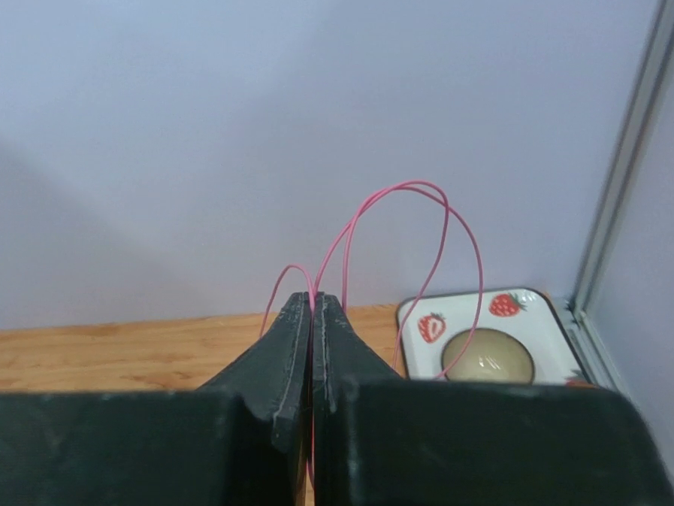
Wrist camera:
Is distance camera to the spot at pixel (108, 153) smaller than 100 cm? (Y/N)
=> Y
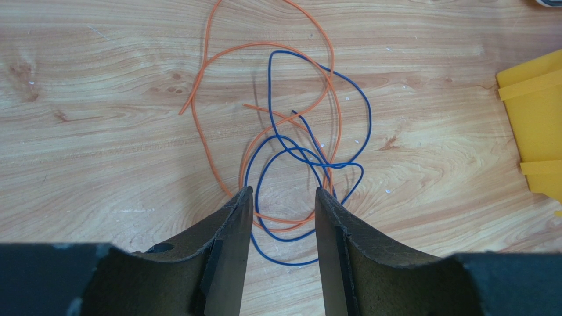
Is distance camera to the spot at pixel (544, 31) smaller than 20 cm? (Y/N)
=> N
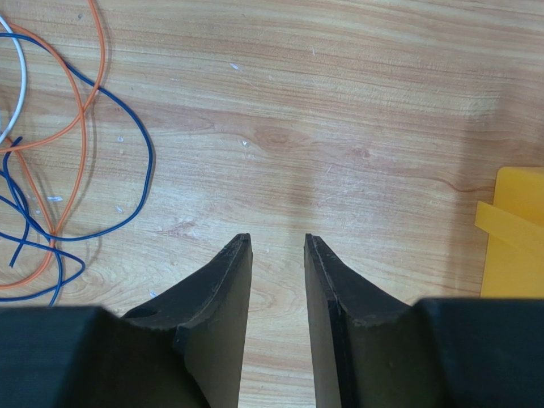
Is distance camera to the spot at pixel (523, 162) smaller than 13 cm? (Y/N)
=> N
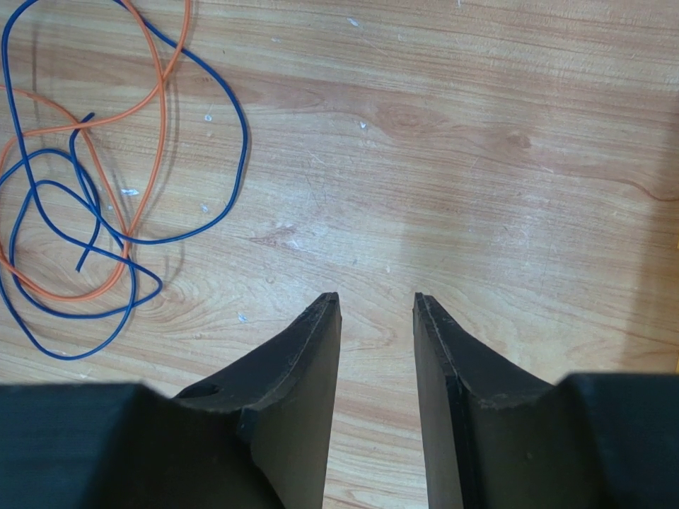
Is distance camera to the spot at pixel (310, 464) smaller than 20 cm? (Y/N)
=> Y
